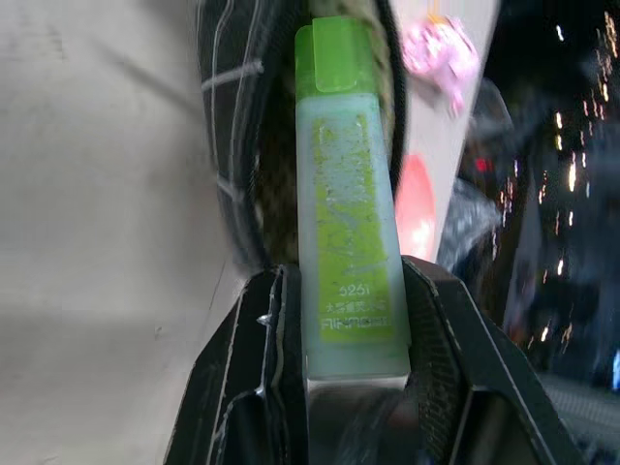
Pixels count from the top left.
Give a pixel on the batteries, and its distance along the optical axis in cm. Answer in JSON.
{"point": null, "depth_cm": null}

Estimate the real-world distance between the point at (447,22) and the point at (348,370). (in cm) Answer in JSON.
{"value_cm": 39.1}

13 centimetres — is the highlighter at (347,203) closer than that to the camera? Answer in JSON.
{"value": true}

